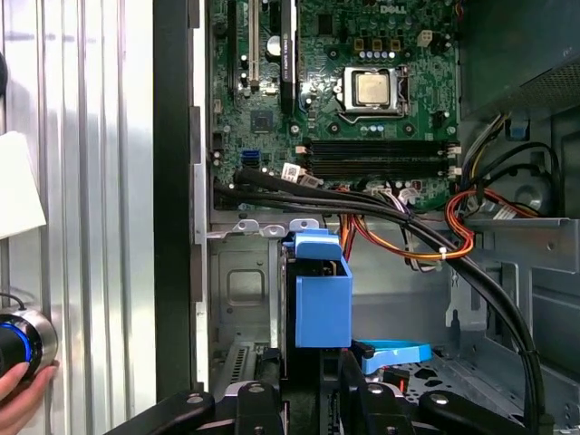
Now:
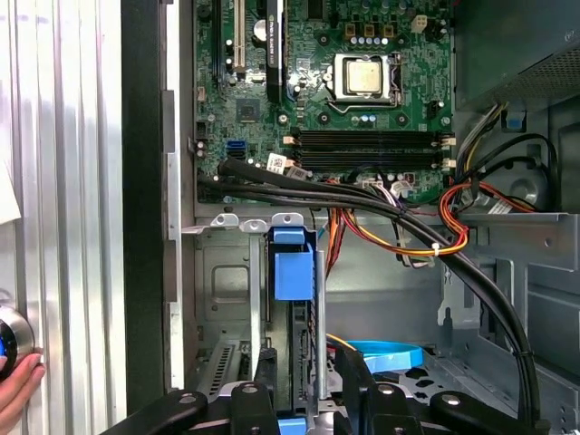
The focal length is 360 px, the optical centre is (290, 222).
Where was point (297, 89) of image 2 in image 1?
[309, 101]
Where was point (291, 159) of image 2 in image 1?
[303, 167]
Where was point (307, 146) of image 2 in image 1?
[318, 155]
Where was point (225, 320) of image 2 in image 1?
[239, 322]
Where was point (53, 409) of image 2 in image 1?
[74, 407]
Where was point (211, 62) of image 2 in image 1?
[227, 76]
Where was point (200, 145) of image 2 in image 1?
[217, 155]
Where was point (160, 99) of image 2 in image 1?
[188, 114]
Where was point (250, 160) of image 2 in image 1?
[264, 169]
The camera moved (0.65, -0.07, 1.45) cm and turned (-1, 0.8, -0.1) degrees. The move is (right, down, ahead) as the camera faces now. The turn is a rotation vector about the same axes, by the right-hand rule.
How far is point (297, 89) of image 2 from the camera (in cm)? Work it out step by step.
Same point in image 1: (309, 101)
Lens distortion: small
Corrected for the turn = (309, 101) rotated by (1, -0.8, 0.1) degrees = (304, 94)
Disparity in x = 304 - 297 = 7 px, too small to triangulate
Depth ~ 33.1 cm
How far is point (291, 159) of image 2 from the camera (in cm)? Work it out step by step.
Same point in image 1: (303, 167)
Lens distortion: small
Corrected for the turn = (303, 167) rotated by (1, -0.8, 0.1) degrees = (298, 161)
Disparity in x = 298 - 291 = 7 px, too small to triangulate
Depth ~ 32.8 cm
